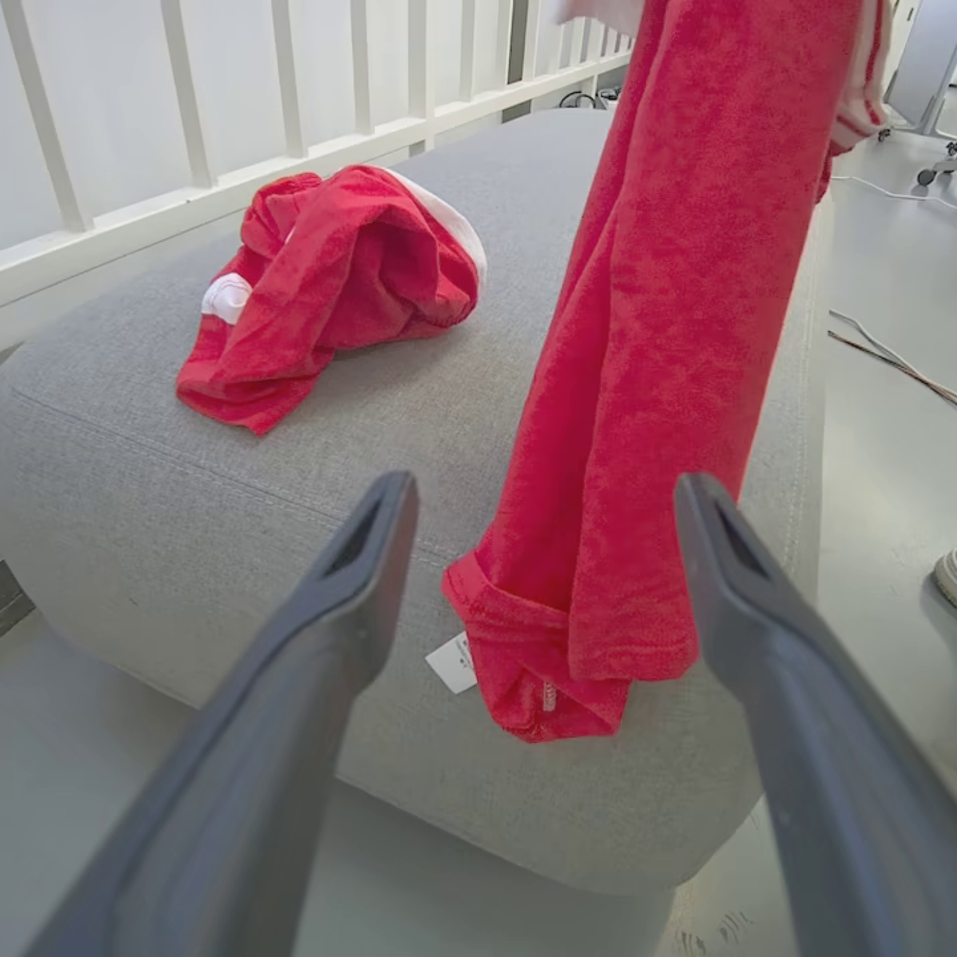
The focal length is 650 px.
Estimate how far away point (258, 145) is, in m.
1.04
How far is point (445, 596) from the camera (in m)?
0.30
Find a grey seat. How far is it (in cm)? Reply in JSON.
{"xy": [160, 513], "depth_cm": 35.9}
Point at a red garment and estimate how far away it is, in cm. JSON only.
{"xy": [355, 267], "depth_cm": 33.9}
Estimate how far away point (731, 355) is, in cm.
21.5
